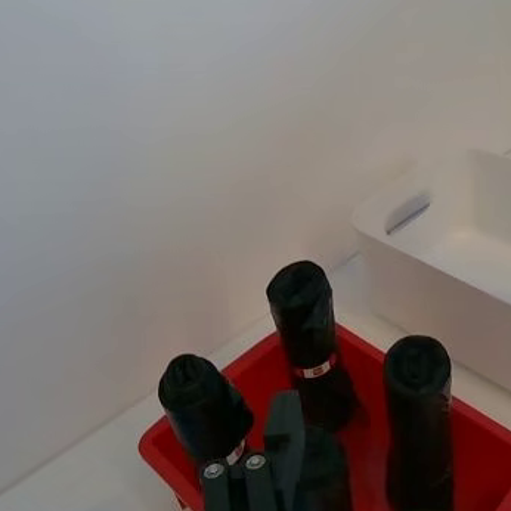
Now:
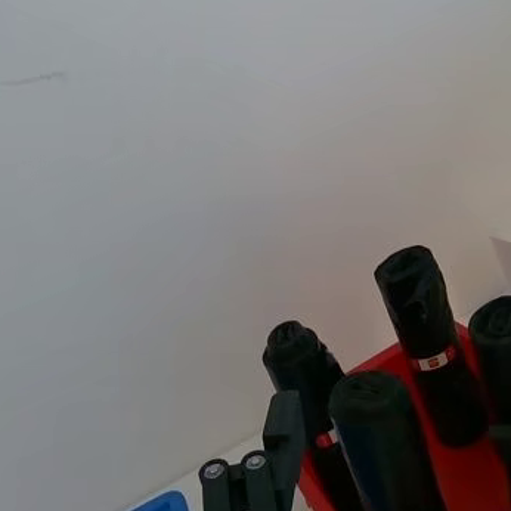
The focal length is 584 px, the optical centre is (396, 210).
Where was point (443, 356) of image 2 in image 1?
[327, 365]
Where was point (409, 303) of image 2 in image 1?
[306, 327]
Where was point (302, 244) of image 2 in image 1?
[159, 234]
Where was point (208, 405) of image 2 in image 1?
[48, 409]
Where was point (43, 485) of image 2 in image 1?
out of view
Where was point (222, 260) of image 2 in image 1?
[68, 259]
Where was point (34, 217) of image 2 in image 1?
out of view
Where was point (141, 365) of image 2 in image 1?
out of view
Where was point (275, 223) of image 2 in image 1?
[131, 214]
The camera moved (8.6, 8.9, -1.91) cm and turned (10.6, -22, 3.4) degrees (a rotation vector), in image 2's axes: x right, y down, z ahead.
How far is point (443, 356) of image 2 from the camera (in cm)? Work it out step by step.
In image 1: (327, 365)
Lens distortion: small
Corrected for the turn = (327, 365) rotated by (-10.6, 22, -3.4) degrees = (573, 494)
Parallax in y = 494 − 356 = 138 px
Pixels from centre = 494 − 210 = 284 px
Depth = (focal length × move down − pixels from centre × move ahead) / parallax = (584 × 8.9 − 284 × (-1.91)) / 138 = (5197.6 − (-542.44)) / 138 = 5740.04 / 138 = 41.6 cm
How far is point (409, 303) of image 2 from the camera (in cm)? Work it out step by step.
In image 1: (306, 327)
Lens distortion: small
Corrected for the turn = (306, 327) rotated by (-10.6, 22, -3.4) degrees = (547, 448)
Parallax in y = 448 − 303 = 145 px
Pixels from centre = 448 − 210 = 238 px
Depth = (focal length × move down − pixels from centre × move ahead) / parallax = (584 × 8.9 − 238 × (-1.91)) / 145 = (5197.6 − (-454.58)) / 145 = 5652.18 / 145 = 39.0 cm
